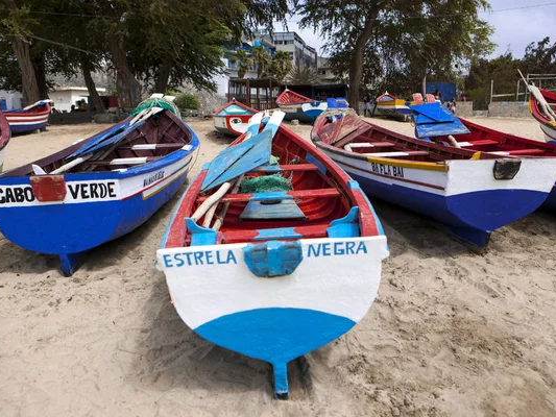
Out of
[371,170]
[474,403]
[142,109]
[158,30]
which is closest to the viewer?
[474,403]

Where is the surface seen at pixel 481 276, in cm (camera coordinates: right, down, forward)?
(213, 71, 398)

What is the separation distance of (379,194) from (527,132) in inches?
435

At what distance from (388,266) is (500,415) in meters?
2.04

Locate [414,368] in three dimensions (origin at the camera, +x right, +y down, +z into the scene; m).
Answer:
(0.98, 1.15, 2.76)

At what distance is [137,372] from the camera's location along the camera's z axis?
278 cm

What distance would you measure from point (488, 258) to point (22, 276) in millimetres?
5163

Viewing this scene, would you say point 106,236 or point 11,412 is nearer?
point 11,412

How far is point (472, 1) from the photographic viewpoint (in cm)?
2131

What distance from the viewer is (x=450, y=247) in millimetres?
4691

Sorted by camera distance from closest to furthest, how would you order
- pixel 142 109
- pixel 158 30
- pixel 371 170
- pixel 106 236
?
pixel 106 236, pixel 371 170, pixel 142 109, pixel 158 30

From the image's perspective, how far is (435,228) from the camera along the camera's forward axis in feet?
17.2

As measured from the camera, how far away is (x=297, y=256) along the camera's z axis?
2099 mm

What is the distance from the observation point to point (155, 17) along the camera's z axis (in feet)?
45.9

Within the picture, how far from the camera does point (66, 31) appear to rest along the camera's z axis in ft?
56.2

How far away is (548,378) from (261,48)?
38696 millimetres

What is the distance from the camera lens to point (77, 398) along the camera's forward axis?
2578 millimetres

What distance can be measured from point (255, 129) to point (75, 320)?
3.24 metres

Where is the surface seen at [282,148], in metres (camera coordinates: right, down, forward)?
(0.06, -0.90, 5.79)

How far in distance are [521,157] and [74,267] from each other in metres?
4.95

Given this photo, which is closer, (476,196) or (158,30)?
(476,196)

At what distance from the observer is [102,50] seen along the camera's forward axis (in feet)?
64.4

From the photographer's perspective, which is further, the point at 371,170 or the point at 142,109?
the point at 142,109
